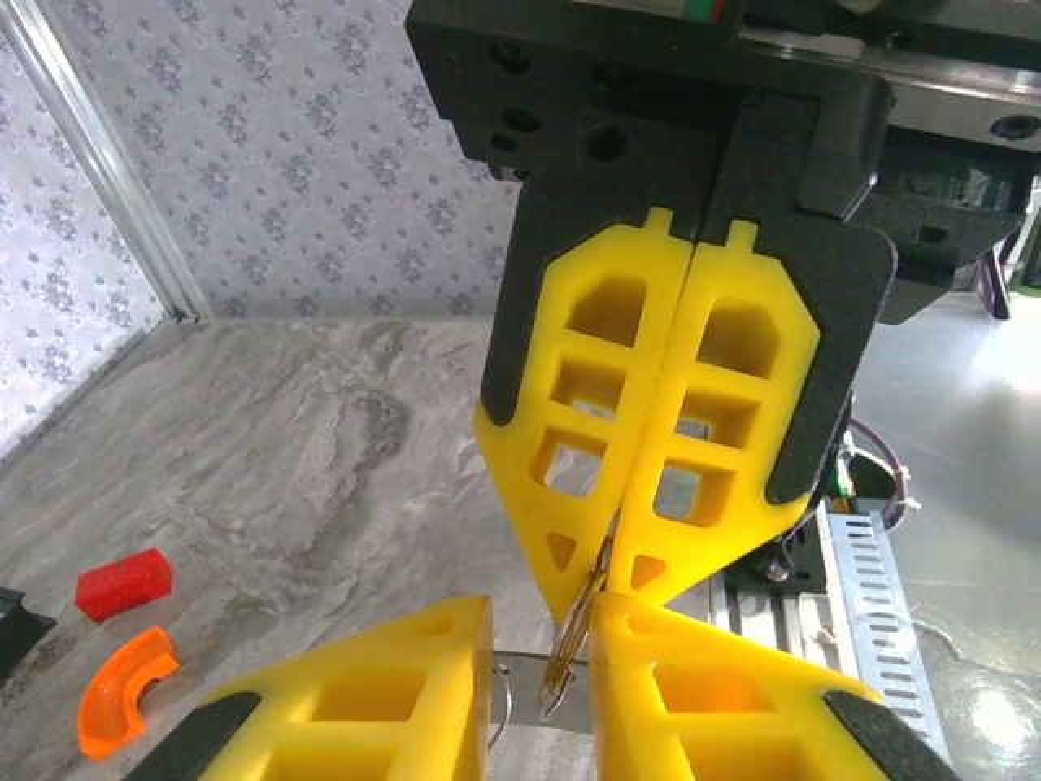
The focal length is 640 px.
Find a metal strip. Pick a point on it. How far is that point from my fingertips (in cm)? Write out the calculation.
Where the fingertips would meet: at (537, 631), depth ≈ 9.3 cm
Metal strip: at (34, 33), depth ≈ 69.8 cm
Ahead = object depth - fingertip depth = 69.8 - 9.3 = 60.5 cm
Right of the fingertips ≈ -54.6 cm
Down from the fingertips ≈ -43.0 cm
Distance = sqrt(ahead^2 + right^2 + down^2) = sqrt(60.5^2 + (-54.6)^2 + (-43.0)^2) = 92.1 cm
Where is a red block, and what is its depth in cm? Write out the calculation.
Location: (139, 578)
Opposite edges: (114, 562), (132, 607)
Apparent span = sqrt((132 - 114)^2 + (607 - 562)^2) = 48 px
Physical span ≈ 3.9 cm
Depth = focal length * physical span / apparent span = 640 * 3.9 / 48 = 52.0 cm
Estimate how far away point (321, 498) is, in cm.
57.6
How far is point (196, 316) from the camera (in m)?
0.922
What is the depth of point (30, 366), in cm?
72.0
